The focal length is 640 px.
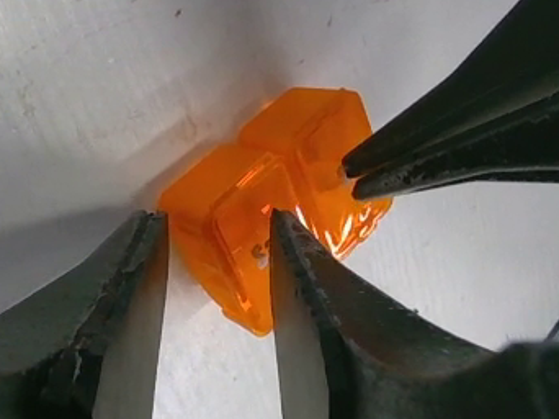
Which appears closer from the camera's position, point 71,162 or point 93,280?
point 93,280

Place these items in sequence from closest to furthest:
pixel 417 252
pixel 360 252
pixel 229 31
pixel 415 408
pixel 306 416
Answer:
pixel 415 408, pixel 306 416, pixel 229 31, pixel 360 252, pixel 417 252

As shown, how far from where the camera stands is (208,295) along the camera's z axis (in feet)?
0.573

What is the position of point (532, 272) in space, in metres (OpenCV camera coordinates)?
(0.117, 0.028, 0.314)

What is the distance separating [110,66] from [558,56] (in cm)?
9.0

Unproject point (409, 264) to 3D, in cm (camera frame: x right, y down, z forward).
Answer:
(4.6, 1.9, 24.0)

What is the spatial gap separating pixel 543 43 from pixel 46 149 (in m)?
0.099

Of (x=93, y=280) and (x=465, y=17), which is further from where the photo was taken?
(x=465, y=17)

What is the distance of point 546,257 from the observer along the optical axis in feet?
1.058

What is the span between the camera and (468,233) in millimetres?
265

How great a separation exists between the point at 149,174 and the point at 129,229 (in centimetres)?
3.1

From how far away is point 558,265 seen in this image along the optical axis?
0.335 meters

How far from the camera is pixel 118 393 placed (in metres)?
0.088

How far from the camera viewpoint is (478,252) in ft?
0.899

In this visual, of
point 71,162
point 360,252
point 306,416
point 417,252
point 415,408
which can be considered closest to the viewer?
point 415,408

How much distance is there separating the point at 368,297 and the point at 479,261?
195 millimetres

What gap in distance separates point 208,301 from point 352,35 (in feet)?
0.294

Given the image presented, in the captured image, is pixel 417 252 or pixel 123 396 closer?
pixel 123 396

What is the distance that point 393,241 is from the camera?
23.0 centimetres

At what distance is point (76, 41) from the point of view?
13.2 cm

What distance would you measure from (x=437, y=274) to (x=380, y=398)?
0.214 meters

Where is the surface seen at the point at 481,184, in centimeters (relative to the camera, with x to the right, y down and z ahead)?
(8.0, -1.1, 26.5)

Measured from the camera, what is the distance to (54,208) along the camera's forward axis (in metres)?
0.137
